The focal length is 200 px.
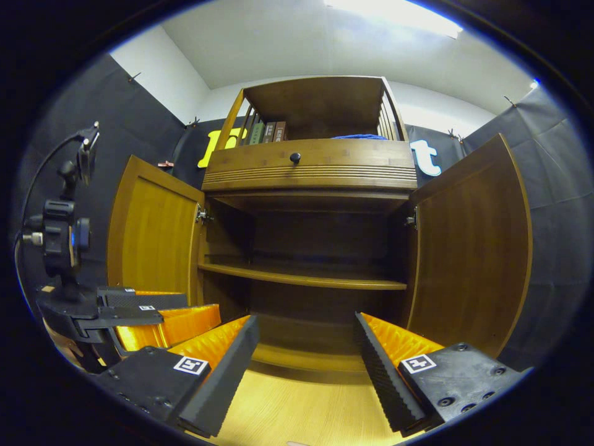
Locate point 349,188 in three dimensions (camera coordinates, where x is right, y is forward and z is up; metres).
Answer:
(0.117, 0.429, 0.088)

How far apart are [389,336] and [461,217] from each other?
239 mm

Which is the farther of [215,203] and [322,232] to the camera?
[322,232]

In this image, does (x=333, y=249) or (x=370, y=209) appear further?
(x=333, y=249)

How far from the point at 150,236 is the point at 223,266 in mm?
230

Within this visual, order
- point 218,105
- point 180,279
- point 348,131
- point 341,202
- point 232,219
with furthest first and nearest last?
1. point 218,105
2. point 348,131
3. point 232,219
4. point 341,202
5. point 180,279

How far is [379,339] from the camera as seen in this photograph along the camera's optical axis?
94 mm

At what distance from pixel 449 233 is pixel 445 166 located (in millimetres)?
1030

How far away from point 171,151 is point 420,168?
1559 millimetres

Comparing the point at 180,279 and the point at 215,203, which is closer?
the point at 180,279

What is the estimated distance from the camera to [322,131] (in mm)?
910

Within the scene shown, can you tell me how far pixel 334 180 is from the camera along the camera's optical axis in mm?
432

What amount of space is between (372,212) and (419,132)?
91.0cm

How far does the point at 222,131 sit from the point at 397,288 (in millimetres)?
767

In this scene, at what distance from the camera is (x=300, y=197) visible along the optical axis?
19.15 inches

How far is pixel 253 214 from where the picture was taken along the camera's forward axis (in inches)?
31.20

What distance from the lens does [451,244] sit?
24.2 cm

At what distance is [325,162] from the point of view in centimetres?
45.0

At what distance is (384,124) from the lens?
672 millimetres

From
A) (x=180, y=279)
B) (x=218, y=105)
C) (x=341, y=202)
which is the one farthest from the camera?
(x=218, y=105)

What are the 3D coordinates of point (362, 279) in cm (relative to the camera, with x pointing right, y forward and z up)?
(16.8, 46.8, -16.2)

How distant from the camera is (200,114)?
5.607ft

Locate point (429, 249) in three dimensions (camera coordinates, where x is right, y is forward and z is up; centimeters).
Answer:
(24.7, 30.9, -5.6)
